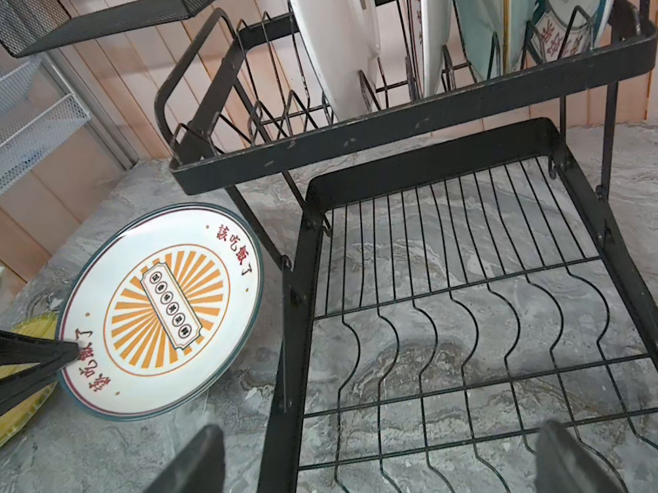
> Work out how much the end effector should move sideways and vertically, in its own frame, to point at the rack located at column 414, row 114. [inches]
Right: 0.8 inches and up: 0.8 inches.
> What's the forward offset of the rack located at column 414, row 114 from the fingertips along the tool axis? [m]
0.159 metres.
